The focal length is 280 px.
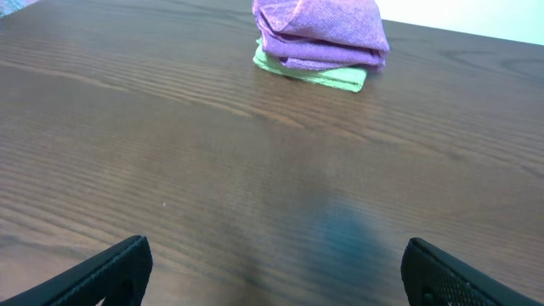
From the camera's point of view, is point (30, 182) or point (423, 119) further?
point (423, 119)

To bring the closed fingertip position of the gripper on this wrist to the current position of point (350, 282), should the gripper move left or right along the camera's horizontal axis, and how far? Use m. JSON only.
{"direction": "right", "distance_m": 0.059}

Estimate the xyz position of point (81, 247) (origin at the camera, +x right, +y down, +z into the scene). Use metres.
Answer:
(-0.149, 0.073, 0.211)

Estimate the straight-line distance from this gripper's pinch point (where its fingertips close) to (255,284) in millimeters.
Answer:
124

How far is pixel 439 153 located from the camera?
11.91 inches

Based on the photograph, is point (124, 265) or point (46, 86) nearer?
point (124, 265)

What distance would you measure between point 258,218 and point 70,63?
0.344m

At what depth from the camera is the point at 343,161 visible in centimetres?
28.6

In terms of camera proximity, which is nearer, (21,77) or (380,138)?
(380,138)

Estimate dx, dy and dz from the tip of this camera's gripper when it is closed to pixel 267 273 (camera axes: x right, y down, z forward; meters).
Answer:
(-0.004, 0.057, 0.113)

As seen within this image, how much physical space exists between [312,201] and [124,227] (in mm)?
160

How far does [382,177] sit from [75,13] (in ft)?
1.823

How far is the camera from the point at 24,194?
238mm

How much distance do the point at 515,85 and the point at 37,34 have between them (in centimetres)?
72.0

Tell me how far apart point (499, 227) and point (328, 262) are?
16.4 cm

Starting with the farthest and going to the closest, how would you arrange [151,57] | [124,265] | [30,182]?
[151,57] > [30,182] > [124,265]

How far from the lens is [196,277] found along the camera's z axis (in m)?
0.203

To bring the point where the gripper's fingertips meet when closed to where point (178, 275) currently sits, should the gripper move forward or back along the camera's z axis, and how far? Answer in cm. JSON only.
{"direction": "forward", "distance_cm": 10.8}

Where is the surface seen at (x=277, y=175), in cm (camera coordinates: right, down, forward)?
(0.3, 2.1, 26.8)

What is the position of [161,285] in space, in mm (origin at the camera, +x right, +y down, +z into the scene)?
(-81, 95, 198)

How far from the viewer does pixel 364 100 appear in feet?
1.166

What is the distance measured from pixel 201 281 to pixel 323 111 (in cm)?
22.8

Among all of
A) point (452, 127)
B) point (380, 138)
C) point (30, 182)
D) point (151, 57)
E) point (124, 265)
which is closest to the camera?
point (124, 265)

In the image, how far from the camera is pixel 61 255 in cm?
20.7

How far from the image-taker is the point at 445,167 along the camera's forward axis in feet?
0.948

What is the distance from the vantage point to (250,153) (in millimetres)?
285

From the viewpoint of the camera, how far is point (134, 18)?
0.468 meters
